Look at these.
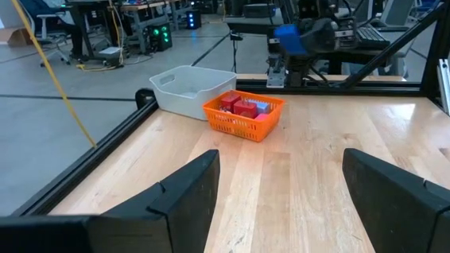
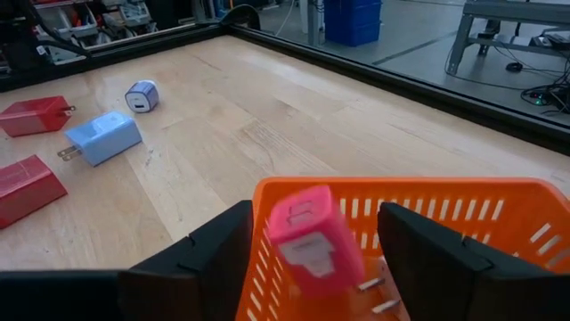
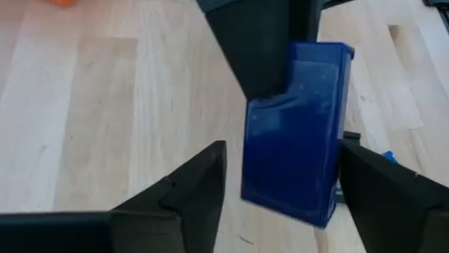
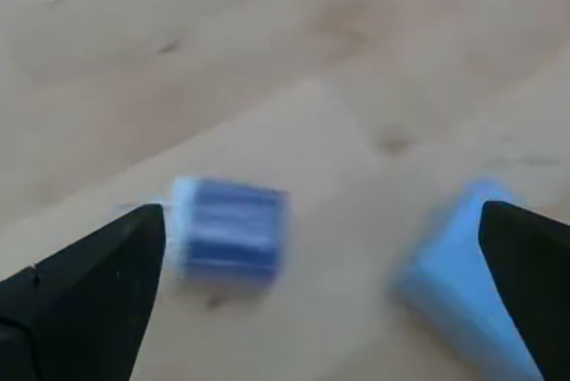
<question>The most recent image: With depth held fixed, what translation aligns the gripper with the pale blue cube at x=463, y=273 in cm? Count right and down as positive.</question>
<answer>[+5, +3]</answer>
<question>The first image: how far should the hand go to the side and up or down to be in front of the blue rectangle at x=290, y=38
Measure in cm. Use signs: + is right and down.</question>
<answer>[+5, -2]</answer>
